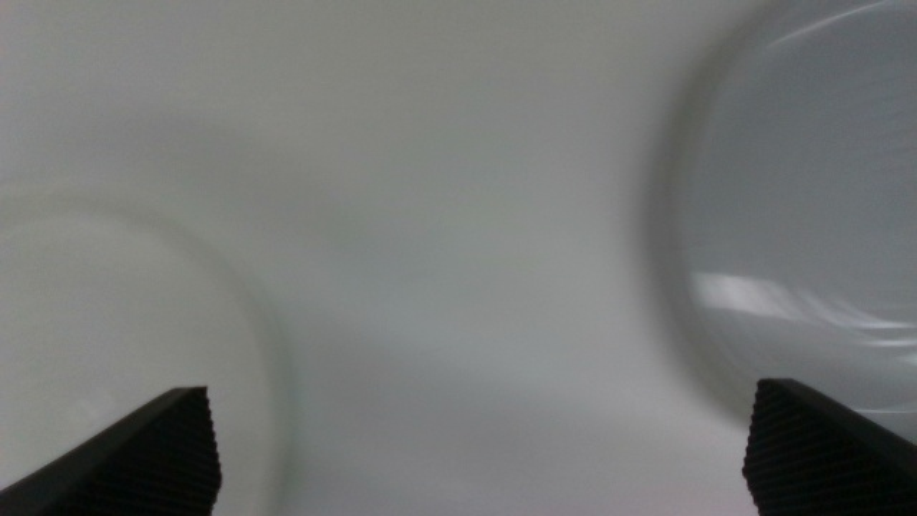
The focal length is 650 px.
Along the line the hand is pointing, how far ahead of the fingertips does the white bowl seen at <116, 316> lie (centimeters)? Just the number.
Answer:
13.1
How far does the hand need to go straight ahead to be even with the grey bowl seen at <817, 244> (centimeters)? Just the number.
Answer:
14.7
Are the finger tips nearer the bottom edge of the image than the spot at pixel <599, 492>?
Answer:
no
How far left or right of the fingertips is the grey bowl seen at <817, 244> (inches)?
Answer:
right: 5.4
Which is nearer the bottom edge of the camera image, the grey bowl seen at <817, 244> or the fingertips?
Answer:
the fingertips
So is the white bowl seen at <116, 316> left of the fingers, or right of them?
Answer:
left
